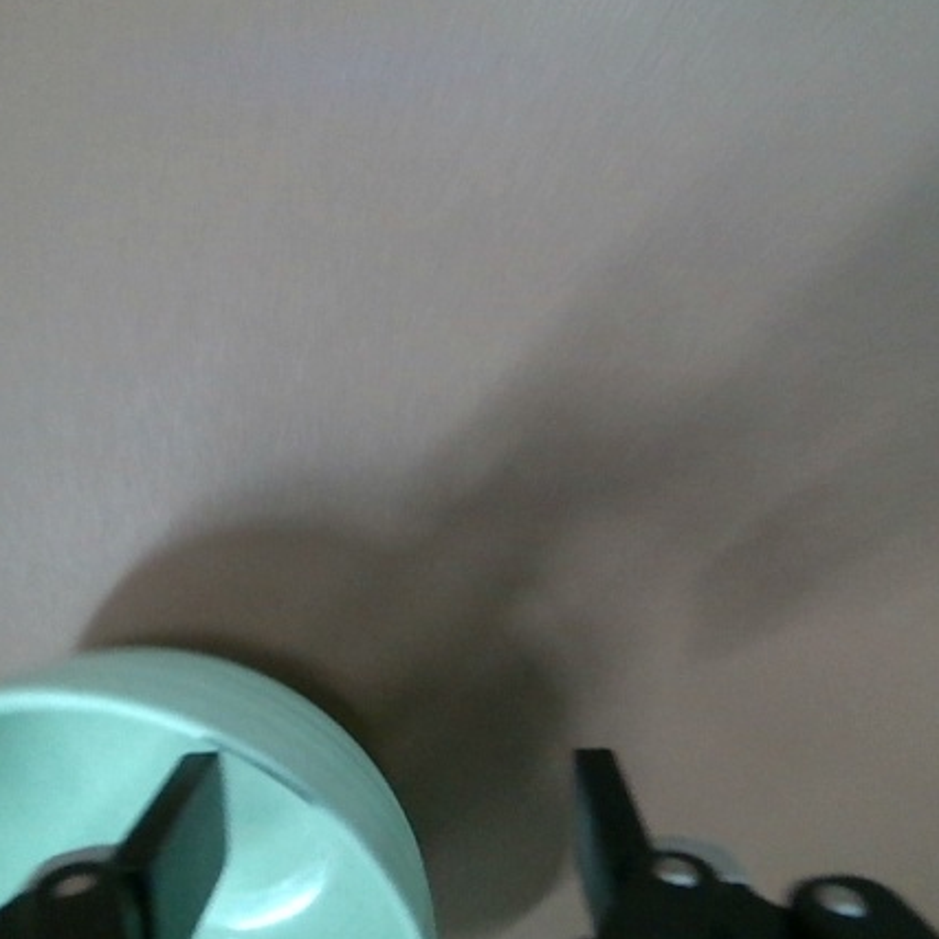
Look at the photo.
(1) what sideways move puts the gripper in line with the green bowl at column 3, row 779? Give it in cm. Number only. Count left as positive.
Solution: +8.9
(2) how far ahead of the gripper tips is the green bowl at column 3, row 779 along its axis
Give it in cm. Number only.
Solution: 2.2
